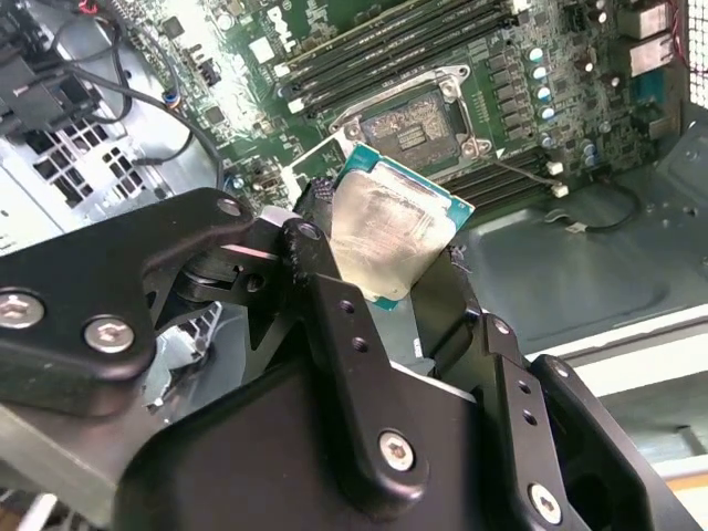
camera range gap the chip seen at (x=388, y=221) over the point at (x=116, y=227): 64 millimeters
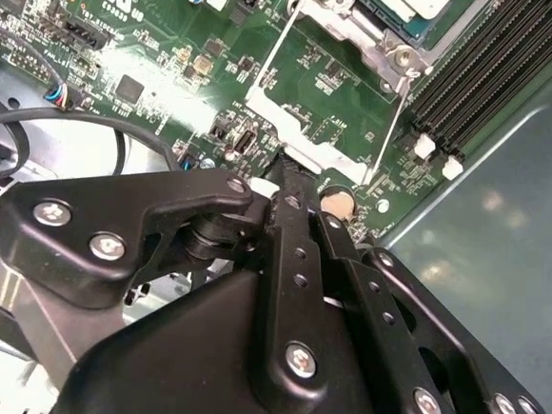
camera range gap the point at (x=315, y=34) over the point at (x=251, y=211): 45 millimeters
